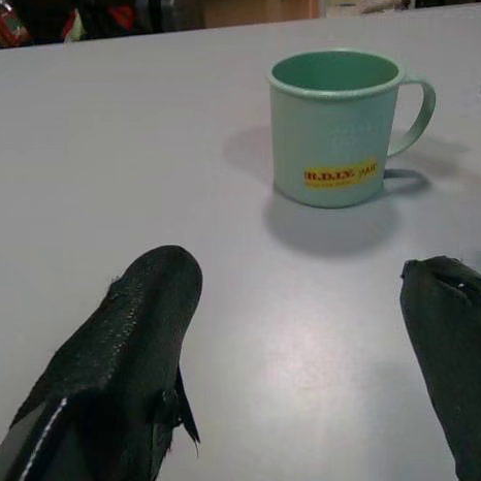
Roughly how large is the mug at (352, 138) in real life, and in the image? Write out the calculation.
Real size ≈ 10.5 cm
Edges: (352, 51), (352, 205)
Size in pixels = 205 - 51 = 154 px
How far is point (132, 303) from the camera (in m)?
0.073
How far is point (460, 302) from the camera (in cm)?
7.6
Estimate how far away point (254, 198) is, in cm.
30.2
